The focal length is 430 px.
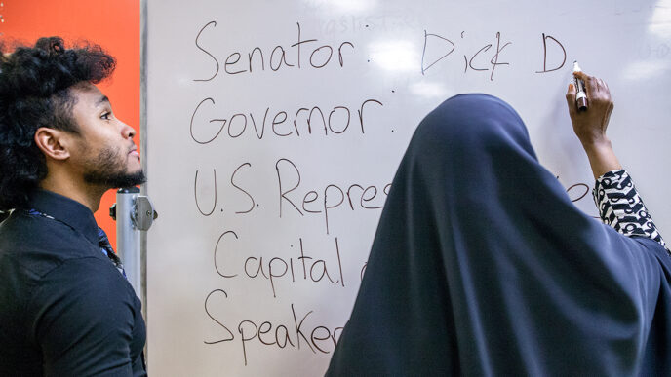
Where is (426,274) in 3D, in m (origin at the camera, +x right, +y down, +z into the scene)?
(0.11, 0.10, 0.51)

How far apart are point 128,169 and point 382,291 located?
1.72ft

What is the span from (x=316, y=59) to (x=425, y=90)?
0.82 ft

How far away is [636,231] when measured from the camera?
68 centimetres

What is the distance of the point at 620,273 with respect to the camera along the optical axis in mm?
487

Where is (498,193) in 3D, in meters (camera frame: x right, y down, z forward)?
(0.19, 0.01, 0.50)

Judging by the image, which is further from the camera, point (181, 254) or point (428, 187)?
point (181, 254)

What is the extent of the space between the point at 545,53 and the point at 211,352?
96cm

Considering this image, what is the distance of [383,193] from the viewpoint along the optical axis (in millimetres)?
907

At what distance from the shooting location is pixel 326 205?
94cm

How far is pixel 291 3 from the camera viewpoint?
0.96m

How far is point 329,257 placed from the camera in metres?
0.93

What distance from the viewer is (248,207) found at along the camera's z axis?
98cm

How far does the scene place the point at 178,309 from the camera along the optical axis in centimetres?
102

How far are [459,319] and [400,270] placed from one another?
86mm

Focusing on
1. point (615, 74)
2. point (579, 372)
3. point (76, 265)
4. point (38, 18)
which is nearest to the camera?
point (579, 372)

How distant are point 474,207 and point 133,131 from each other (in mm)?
636

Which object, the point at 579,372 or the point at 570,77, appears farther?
the point at 570,77

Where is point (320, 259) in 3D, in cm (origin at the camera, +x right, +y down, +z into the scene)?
(-3, 16, 94)

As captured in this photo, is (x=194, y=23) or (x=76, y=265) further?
(x=194, y=23)

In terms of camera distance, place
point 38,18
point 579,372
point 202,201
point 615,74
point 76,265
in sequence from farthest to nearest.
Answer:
1. point 38,18
2. point 202,201
3. point 615,74
4. point 76,265
5. point 579,372

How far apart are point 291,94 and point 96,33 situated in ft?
2.77

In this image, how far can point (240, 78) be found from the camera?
991mm
